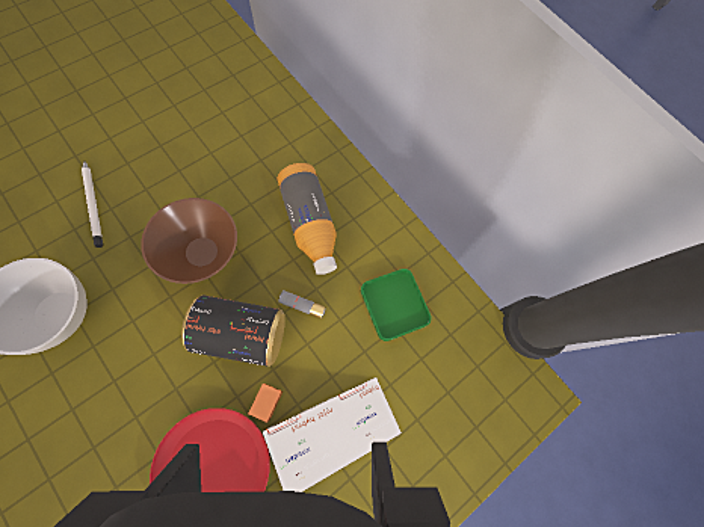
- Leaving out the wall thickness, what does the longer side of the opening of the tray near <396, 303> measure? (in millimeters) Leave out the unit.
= 86
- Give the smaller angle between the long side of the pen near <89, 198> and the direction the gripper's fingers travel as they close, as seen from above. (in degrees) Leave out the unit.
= 72
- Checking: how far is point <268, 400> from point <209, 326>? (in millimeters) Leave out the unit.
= 121
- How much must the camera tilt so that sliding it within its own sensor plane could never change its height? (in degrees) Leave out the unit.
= 21
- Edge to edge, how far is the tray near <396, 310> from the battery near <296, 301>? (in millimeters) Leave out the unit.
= 56
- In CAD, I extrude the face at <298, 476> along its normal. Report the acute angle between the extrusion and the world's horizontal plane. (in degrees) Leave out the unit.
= 73
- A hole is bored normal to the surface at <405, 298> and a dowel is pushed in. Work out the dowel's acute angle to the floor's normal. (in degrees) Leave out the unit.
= 0
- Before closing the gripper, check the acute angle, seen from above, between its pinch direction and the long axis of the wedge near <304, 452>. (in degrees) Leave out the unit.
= 24
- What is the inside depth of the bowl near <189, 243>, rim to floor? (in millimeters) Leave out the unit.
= 45
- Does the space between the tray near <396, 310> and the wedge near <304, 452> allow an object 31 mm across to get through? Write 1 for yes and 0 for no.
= 1
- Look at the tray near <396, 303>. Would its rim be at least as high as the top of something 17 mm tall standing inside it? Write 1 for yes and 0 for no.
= 0
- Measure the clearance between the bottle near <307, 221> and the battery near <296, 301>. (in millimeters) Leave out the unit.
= 39
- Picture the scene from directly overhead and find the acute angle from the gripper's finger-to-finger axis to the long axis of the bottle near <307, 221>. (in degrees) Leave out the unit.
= 73
